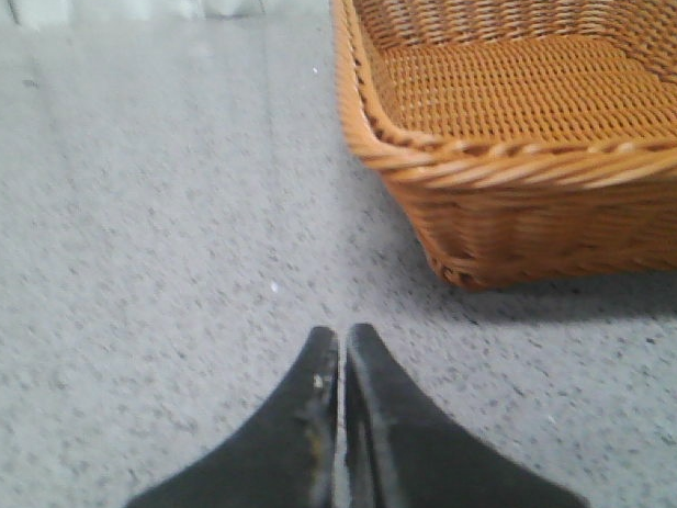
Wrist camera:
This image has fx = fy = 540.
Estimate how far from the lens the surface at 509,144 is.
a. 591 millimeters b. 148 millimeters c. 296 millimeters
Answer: b. 148 millimeters
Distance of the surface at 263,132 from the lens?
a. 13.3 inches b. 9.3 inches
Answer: a. 13.3 inches
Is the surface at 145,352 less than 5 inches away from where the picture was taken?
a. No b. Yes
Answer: a. No
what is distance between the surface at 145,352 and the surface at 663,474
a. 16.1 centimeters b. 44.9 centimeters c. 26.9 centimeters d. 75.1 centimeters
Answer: a. 16.1 centimeters
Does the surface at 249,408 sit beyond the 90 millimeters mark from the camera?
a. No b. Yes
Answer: b. Yes
